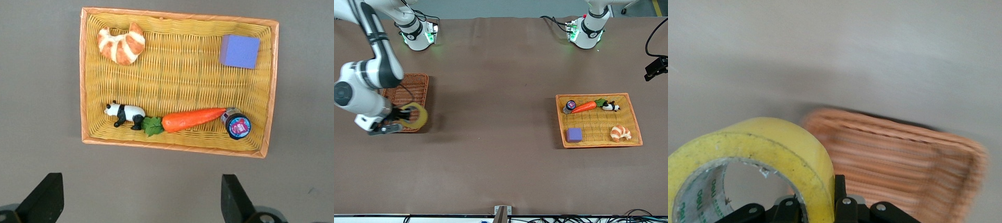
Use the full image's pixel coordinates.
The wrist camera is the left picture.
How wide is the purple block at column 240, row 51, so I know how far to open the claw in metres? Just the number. 0.071
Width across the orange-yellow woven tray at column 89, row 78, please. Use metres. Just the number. 0.277
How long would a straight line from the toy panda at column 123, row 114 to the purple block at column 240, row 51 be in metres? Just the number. 0.279
